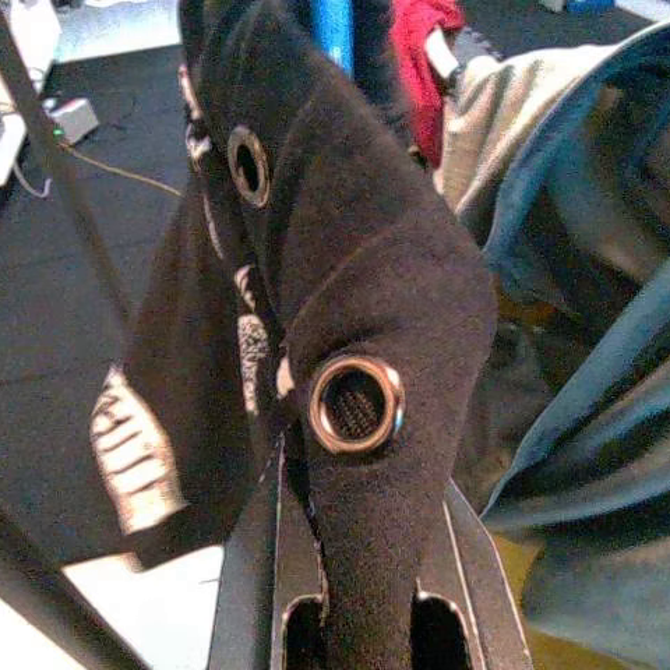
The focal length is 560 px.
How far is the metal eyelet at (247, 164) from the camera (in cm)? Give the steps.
Real size ≈ 1.5 cm
Endpoints: (241, 125), (255, 205)
Size in pixels = √((255 − 241)² + (205 − 125)²) = 81 px
Depth = focal length × real size ÷ size in pixels = 560 × 1.5 ÷ 81 = 10.4 cm
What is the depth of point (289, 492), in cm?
7.8
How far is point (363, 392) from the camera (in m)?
0.068
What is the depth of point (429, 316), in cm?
6.8
